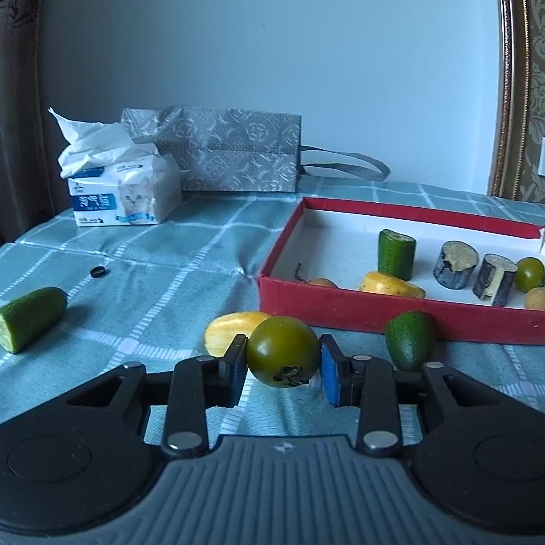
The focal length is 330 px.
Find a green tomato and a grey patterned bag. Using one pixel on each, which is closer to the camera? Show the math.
Green tomato: pixel (283, 346), depth ≈ 13.4 cm
Grey patterned bag: pixel (226, 149), depth ≈ 47.6 cm
Compare the depths: 13.4 < 47.6
Closer to the camera: green tomato
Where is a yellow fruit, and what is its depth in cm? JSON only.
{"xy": [223, 328], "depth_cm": 18.4}
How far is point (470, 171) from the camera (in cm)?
69.8
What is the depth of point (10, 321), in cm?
17.3
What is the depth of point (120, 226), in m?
0.391
